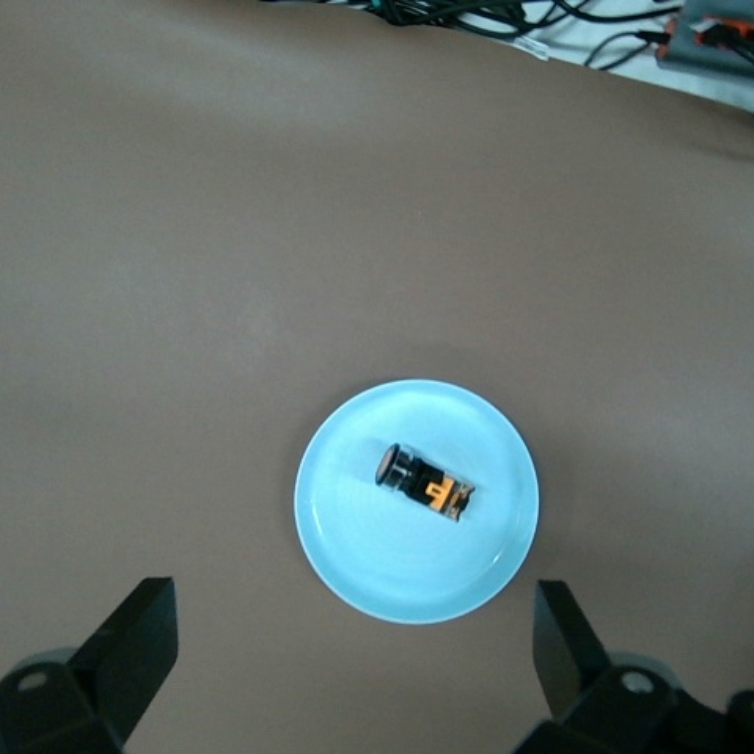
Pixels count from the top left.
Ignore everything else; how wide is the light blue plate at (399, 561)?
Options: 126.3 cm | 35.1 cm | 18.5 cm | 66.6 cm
18.5 cm
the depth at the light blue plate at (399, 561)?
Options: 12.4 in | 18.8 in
18.8 in
